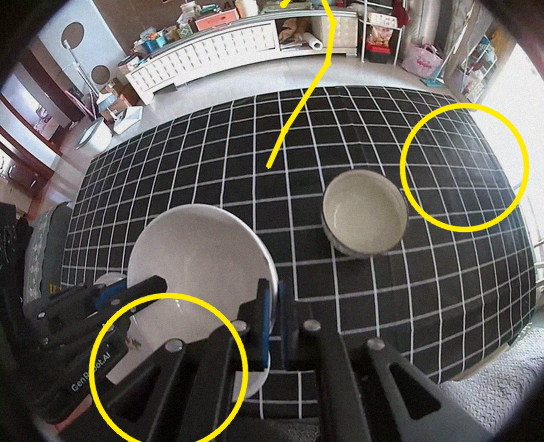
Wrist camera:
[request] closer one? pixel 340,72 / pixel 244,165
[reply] Pixel 244,165.
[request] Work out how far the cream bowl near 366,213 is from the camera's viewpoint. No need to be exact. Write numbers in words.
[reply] Twenty-three centimetres.
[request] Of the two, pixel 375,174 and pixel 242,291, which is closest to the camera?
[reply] Pixel 242,291.
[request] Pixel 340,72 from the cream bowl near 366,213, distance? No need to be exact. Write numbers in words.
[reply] One hundred twenty-nine centimetres.
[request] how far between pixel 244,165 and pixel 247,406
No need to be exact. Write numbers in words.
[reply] Thirty-five centimetres.
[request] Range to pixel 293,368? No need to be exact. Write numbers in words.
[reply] Seven centimetres.
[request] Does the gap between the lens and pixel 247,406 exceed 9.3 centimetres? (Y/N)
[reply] Y.
